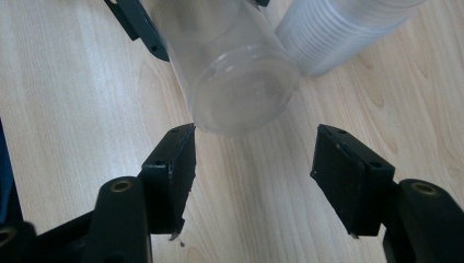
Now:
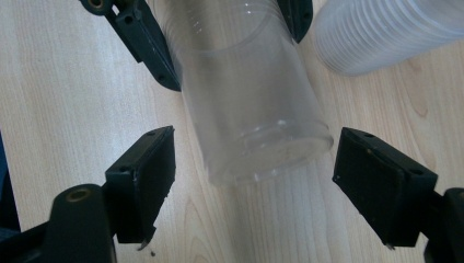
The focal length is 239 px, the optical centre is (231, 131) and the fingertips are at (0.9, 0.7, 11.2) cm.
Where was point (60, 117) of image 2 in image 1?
[60, 132]
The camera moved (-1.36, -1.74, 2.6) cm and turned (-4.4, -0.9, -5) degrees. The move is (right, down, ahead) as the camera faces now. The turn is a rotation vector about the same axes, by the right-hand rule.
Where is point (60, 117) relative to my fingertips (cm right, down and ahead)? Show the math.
Same point in image 1: (60, 132)
Lens distortion: small
With the camera's turn undone = (60, 132) rotated by (4.4, 0.9, 5) degrees = (66, 99)
Shift in y = 99 − 117 = -18 px
Pixels from centre = 99 − 131 = -32 px
Depth = (focal length × move down − pixels from centre × move ahead) ÷ shift = (239 × (-1.74) − (-32) × 2.6) ÷ (-18) = (-415.86 − (-83.2)) ÷ (-18) = -332.66 ÷ (-18) = 18.5 cm
Right of the camera ≈ -13.4 cm
Down from the camera ≈ -1.0 cm
Offset = (right, down, depth) − fingertips = (-13.4, -1.0, 18.5) − (0.9, 0.7, 11.2) = (-14.3, -1.7, 7.3) cm
If I closed now, would that point be between the fingertips? no
